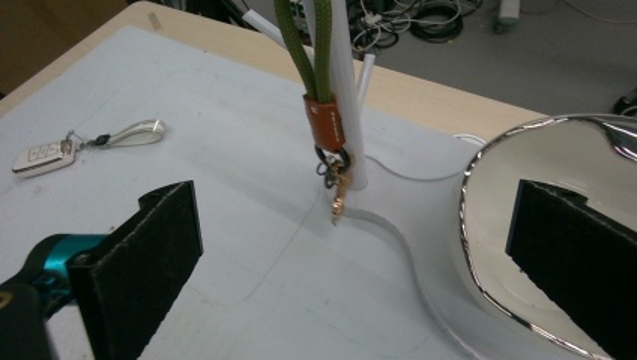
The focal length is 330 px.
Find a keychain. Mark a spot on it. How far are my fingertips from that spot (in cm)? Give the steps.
Where the fingertips would meet: pixel (344, 198), depth ≈ 11.2 cm
Keychain: pixel (41, 159), depth ≈ 36.9 cm
Forward = object depth − fingertip depth = 36.9 − 11.2 = 25.7 cm
Right of the fingertips ≈ -32.5 cm
Down from the fingertips ≈ -2.9 cm
Distance = √(forward² + right² + down²) = √(25.7² + (-32.5)² + (-2.9)²) = 41.5 cm
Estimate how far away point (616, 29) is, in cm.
118.7
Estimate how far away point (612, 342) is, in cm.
6.7
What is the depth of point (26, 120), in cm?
43.9
